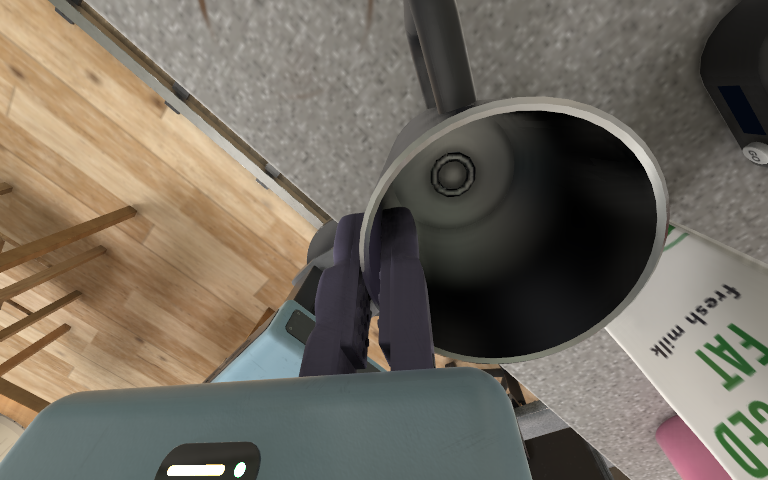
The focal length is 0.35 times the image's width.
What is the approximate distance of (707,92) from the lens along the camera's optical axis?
0.644 feet

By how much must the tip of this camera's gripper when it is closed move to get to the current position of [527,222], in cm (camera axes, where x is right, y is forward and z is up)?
(7.8, 4.1, 0.3)

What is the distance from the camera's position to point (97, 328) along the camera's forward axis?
5.541 ft

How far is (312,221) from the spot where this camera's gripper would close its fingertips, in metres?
1.15

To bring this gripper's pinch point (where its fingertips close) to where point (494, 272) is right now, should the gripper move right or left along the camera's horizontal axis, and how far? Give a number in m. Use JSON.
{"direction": "right", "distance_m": 0.057}

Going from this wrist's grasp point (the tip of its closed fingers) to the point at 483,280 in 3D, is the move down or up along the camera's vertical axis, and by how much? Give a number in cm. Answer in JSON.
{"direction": "down", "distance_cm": 2.7}

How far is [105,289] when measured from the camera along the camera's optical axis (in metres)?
1.55

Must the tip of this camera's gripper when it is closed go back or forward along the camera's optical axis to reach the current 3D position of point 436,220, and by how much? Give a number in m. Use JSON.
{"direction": "forward", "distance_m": 0.090}

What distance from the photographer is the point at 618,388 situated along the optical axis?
1.042ft

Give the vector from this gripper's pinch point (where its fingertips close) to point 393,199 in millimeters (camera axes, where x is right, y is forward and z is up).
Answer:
(6, 69, 20)

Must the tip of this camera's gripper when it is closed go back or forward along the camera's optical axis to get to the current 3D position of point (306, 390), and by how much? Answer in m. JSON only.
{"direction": "back", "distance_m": 0.062}

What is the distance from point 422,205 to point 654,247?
134 mm

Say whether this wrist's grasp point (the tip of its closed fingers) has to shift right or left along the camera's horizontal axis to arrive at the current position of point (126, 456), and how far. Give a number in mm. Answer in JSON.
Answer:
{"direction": "left", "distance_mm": 48}

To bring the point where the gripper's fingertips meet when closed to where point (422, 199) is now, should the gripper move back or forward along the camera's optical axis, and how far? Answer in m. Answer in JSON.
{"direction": "forward", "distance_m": 0.084}

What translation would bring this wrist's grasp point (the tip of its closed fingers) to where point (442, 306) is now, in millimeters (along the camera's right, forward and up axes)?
(26, 10, -36)

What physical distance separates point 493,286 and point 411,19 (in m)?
0.12

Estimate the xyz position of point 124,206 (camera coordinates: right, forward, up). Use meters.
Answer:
(-1.175, 1.323, 0.152)

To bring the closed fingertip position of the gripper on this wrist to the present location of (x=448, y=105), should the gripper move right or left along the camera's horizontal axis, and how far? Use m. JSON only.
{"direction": "right", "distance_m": 0.019}

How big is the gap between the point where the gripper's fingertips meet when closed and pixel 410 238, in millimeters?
22

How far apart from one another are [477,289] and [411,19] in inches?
4.57
